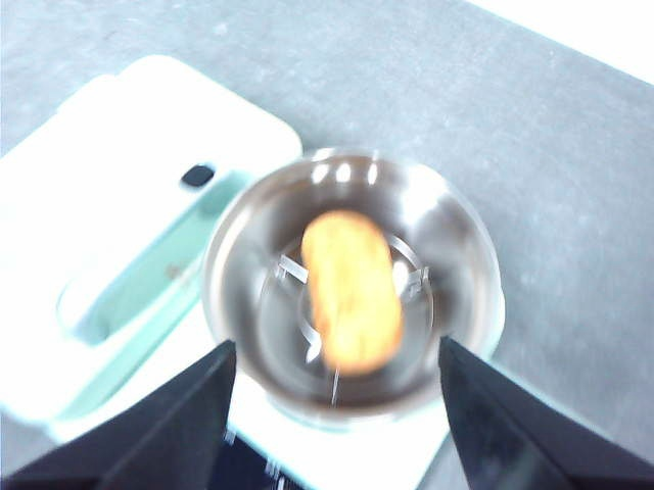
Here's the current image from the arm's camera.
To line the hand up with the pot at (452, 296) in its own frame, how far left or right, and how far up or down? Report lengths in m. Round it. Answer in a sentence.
The in-plane displacement from the gripper axis to the pot at (452, 296) amounts to 0.07 m right and 0.05 m down.
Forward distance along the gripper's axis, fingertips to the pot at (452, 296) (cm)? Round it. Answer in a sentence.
Ignoring sideways offset, the pot at (452, 296) is ahead of the fingertips along the gripper's pointing direction by 14 cm.
